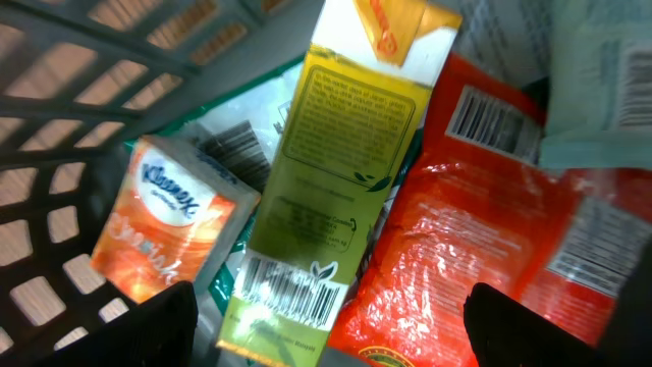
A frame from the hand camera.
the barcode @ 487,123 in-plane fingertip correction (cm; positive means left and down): [-6, -4]
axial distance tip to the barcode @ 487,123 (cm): 5
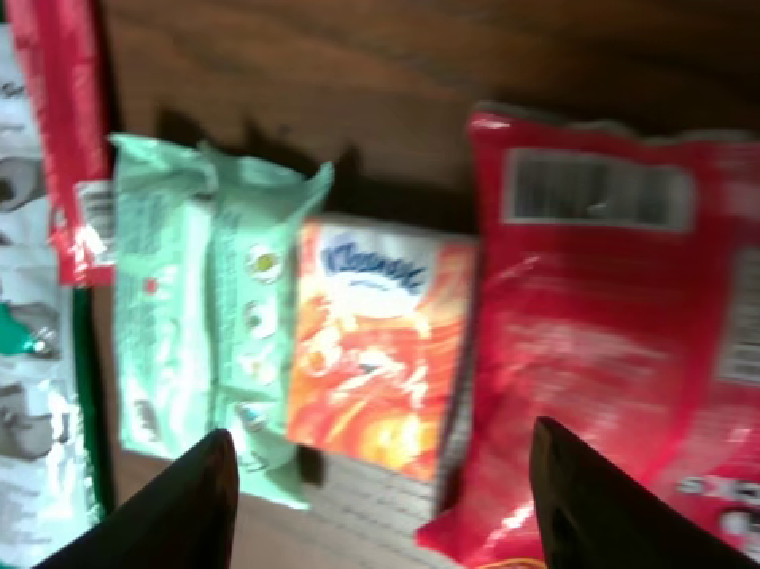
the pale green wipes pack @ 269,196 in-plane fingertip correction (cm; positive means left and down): [+3, -3]
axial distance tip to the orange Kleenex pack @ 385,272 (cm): 6
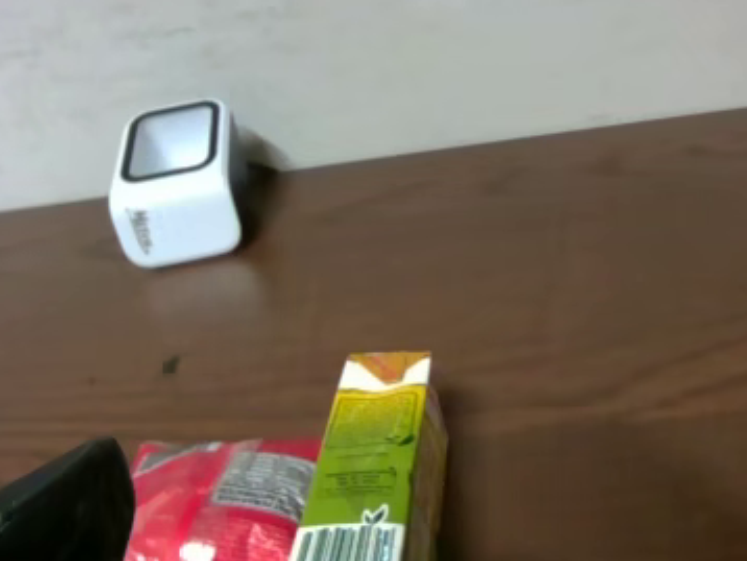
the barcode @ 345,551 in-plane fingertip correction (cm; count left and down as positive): [+4, +11]
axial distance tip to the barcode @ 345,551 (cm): 8
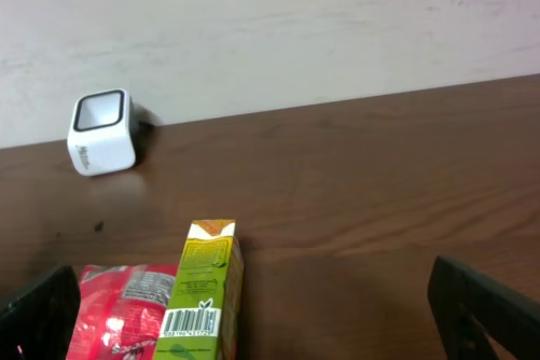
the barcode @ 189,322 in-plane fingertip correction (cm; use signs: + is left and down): [+4, +11]
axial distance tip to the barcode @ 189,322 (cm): 8
